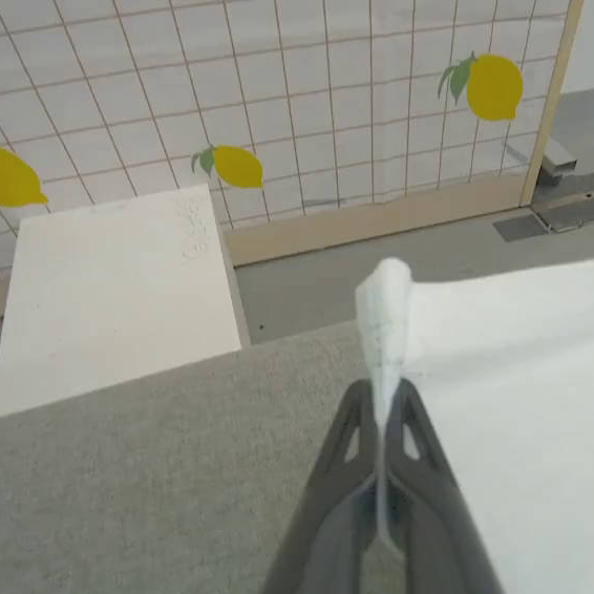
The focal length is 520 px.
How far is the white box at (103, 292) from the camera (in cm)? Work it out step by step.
True size ≈ 23.1 cm
Edge pixels: (5, 320), (230, 257)
Size in pixels = √((230 − 5)² + (320 − 257)²) = 234 px
Distance = focal length × true size / size in pixels = 520 × 23.1 / 234 = 51.3 cm
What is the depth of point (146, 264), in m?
0.551
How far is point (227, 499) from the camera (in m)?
0.160
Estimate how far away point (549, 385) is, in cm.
18.3
